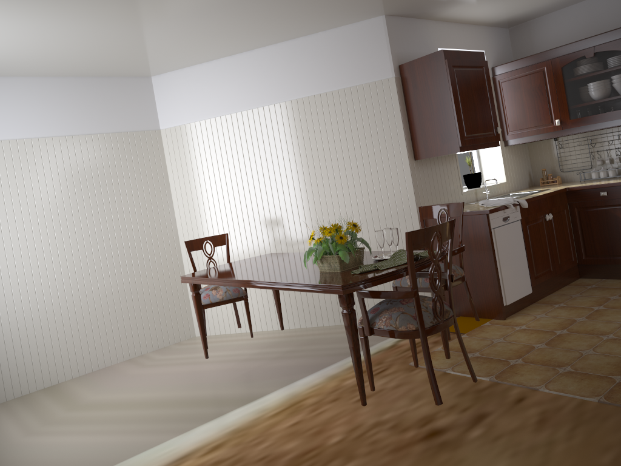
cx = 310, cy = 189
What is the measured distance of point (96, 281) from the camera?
14.7 feet

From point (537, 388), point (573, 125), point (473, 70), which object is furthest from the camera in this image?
point (573, 125)

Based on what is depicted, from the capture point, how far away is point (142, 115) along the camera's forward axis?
4.89m

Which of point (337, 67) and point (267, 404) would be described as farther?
point (337, 67)

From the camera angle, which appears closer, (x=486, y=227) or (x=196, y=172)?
(x=486, y=227)

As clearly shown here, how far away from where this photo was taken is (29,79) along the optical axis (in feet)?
14.2

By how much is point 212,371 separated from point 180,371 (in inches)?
11.6

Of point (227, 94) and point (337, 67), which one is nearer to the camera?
point (337, 67)

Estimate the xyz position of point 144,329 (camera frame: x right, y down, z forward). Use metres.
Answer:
(-1.46, 1.22, 4.70)

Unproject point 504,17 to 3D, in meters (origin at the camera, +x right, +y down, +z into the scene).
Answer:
(1.81, -1.61, 5.00)

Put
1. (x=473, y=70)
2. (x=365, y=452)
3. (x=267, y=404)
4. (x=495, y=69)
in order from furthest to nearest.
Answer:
(x=495, y=69)
(x=473, y=70)
(x=267, y=404)
(x=365, y=452)

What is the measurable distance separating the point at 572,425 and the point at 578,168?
339cm

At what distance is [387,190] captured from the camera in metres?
4.35

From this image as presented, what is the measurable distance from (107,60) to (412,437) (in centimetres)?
349

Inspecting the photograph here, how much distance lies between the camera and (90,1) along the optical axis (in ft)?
10.0

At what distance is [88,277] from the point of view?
445cm

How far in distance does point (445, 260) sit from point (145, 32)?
2533mm

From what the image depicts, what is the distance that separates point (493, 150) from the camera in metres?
5.21

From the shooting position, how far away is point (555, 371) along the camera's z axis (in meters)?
2.86

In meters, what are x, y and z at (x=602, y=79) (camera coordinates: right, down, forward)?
(2.42, -0.92, 4.44)

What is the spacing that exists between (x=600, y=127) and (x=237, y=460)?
152 inches

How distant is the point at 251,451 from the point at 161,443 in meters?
0.57

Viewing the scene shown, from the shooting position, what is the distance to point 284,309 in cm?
470
